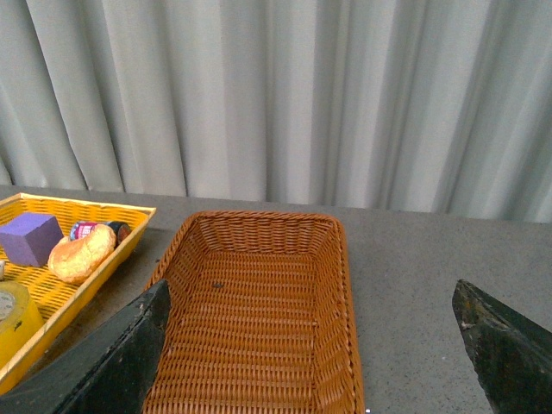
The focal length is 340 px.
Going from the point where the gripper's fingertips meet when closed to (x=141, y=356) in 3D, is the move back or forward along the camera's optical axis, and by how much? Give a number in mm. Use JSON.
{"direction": "back", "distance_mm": 19}

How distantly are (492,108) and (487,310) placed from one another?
661 millimetres

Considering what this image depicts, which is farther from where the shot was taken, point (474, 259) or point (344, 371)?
point (474, 259)

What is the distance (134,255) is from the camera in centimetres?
57.4

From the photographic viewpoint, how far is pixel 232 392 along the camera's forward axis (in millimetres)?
348

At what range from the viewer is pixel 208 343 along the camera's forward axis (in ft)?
1.313

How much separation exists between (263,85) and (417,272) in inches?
16.35

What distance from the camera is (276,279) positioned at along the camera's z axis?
1.639 ft

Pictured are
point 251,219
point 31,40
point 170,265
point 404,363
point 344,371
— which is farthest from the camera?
point 31,40

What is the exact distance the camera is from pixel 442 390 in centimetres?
36.6

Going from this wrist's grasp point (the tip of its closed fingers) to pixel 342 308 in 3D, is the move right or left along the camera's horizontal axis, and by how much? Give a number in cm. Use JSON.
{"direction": "right", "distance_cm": 6.6}

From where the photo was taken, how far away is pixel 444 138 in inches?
24.49

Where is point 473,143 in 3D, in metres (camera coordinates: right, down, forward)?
(0.379, -0.130, 0.654)

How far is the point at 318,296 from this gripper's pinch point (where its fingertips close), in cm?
37.3

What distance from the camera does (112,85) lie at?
2.092 ft

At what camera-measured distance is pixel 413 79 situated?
613mm

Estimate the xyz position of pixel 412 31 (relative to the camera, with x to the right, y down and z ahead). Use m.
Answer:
(0.226, -0.299, 0.565)

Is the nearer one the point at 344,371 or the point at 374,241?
the point at 344,371

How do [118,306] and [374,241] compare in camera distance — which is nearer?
[118,306]

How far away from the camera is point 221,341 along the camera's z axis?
1.321ft

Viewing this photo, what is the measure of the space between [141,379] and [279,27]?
23.78 inches

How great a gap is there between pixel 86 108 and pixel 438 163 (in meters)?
0.675

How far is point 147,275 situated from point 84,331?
11.8cm

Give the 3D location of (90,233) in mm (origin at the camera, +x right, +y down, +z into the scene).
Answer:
(-275, 33, 505)

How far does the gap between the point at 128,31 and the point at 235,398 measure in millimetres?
567

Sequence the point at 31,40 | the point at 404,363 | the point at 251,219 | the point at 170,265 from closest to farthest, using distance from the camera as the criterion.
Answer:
the point at 404,363
the point at 170,265
the point at 251,219
the point at 31,40

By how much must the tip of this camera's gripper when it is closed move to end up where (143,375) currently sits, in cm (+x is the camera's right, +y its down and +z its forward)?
(-4.0, 1.8, -1.7)
